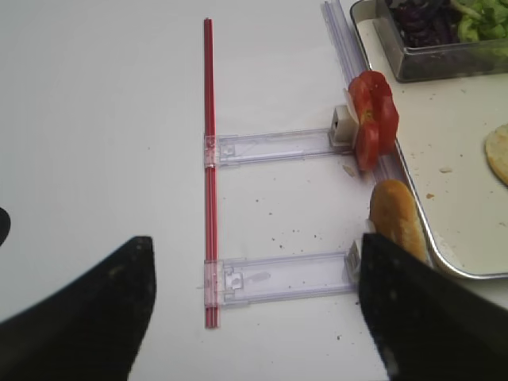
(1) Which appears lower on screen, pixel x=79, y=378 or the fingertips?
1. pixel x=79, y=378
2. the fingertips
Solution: 1. pixel x=79, y=378
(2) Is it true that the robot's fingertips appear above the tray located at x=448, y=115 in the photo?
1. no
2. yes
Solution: 1. no
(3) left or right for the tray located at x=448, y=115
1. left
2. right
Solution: 2. right
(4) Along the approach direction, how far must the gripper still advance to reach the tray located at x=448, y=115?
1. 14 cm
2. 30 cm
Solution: 2. 30 cm
